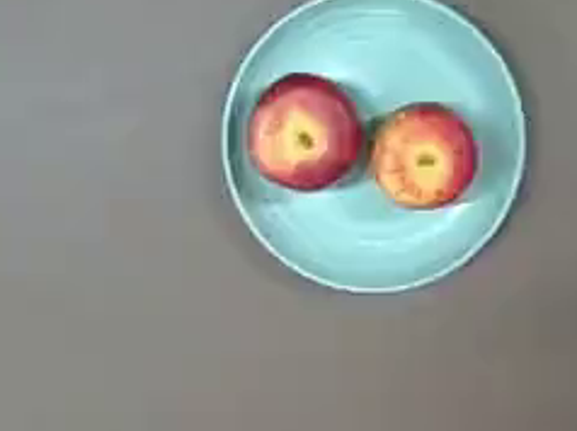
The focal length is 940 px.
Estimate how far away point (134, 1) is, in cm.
63.6
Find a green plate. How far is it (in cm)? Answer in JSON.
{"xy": [393, 47], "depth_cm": 62.8}
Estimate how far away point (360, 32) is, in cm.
62.6
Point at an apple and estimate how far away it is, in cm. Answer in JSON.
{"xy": [304, 129], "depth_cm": 57.3}
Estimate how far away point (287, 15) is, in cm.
63.5
